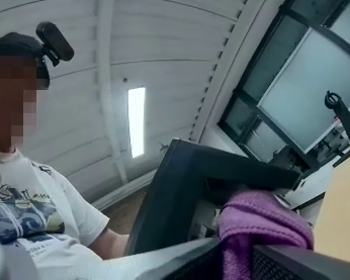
the surface at column 284, row 90 or the surface at column 315, row 120 in front - The surface at column 315, row 120.
the surface at column 251, row 122 or the surface at column 287, row 65 in front - The surface at column 287, row 65.
the surface at column 286, row 49 or the surface at column 312, row 61 in front - The surface at column 312, row 61.
